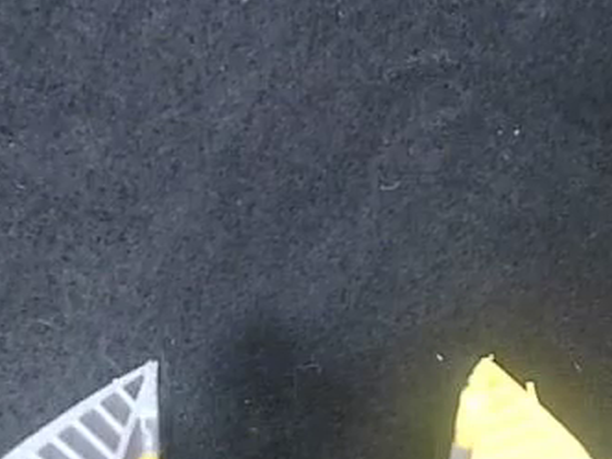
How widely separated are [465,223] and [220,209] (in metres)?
0.042

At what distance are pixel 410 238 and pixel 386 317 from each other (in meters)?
0.014

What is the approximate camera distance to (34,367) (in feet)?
0.455

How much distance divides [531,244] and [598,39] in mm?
36

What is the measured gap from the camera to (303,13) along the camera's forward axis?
0.466ft

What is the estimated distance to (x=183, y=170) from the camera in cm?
14.0

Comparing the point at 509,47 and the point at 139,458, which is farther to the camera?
the point at 509,47

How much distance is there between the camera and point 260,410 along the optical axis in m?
0.143

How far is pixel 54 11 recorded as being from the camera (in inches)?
5.40

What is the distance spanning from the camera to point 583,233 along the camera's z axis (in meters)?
0.150

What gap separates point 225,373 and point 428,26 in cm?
6.8

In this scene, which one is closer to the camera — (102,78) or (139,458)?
(139,458)

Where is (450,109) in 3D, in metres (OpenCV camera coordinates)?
(0.025, -0.020, 0.146)

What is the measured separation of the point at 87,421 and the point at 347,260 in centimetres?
5.4

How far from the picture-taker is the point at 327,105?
0.470ft

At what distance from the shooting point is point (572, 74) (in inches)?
5.85

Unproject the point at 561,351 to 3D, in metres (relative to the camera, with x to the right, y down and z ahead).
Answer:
(0.045, 0.021, 0.150)

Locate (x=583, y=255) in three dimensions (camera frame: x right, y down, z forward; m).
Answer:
(0.048, 0.005, 0.150)

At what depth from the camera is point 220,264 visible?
5.57 inches

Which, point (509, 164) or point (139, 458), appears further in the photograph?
point (509, 164)
